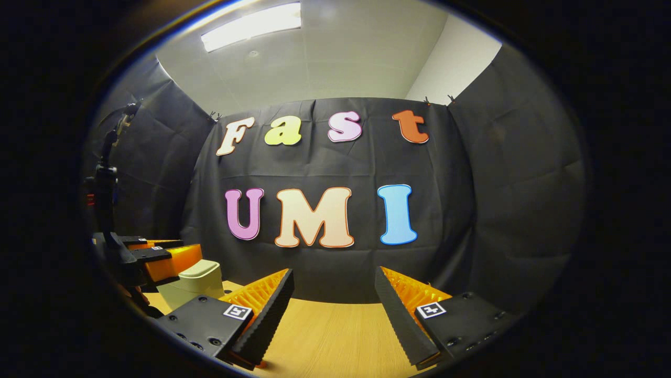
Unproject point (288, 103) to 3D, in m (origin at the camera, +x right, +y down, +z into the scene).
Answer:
(-0.346, -0.735, 1.005)

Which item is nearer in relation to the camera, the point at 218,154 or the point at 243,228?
the point at 243,228

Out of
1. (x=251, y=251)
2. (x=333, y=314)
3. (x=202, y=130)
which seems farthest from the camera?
(x=202, y=130)

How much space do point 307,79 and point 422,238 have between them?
2450 millimetres

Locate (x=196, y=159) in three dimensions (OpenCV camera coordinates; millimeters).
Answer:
(-1031, -279, 879)

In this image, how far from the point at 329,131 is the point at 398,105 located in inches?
21.18

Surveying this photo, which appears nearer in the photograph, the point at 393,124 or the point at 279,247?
the point at 279,247

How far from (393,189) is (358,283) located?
52.3cm

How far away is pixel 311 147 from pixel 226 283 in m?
1.024

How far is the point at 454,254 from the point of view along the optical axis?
642mm

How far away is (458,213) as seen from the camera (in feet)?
2.236

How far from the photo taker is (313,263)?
0.699 metres

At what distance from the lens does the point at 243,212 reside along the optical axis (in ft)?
2.591

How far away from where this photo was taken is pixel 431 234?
0.670 metres

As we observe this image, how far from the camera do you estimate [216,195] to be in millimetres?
836

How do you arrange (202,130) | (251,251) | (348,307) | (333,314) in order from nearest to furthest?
(333,314)
(348,307)
(251,251)
(202,130)

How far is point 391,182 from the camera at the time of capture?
2.521ft

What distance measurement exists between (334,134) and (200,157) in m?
1.003

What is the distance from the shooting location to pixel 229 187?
0.840m

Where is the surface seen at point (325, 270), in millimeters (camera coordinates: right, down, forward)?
(-52, 394, 685)

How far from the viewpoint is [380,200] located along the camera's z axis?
75.0 cm

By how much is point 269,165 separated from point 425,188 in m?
0.830

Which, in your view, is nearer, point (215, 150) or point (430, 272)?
point (430, 272)
